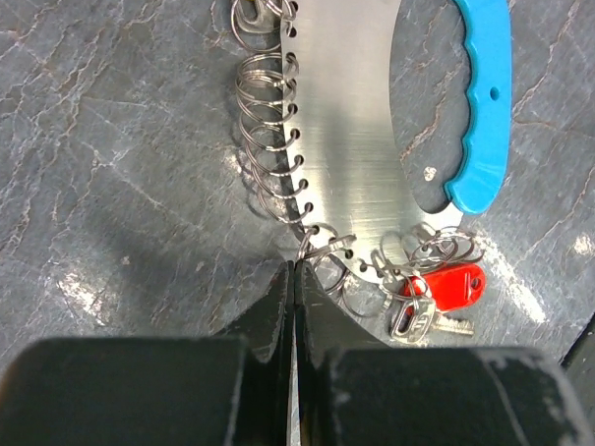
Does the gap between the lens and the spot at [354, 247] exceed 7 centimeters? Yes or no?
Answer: Yes.
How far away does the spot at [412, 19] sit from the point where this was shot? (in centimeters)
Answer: 17.1 centimeters.
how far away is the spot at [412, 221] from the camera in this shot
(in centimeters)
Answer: 17.7 centimeters.
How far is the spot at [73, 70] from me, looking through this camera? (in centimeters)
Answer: 12.6 centimeters.
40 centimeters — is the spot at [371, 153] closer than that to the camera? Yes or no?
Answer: Yes.
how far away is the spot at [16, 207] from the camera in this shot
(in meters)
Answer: 0.124 meters.
